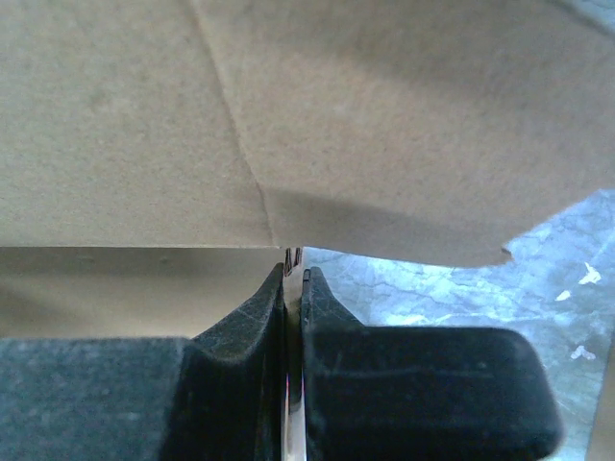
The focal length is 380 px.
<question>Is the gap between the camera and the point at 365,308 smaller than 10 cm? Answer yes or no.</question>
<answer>no</answer>
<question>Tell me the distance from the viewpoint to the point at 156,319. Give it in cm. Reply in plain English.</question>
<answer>Relative to the camera, the point at 156,319 sits at a depth of 17.7 cm.</answer>
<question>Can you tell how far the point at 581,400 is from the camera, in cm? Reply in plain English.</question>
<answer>By my estimate, the point at 581,400 is 19.9 cm from the camera.</answer>
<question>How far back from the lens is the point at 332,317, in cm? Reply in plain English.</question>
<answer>The point at 332,317 lies at roughly 9.2 cm from the camera.</answer>
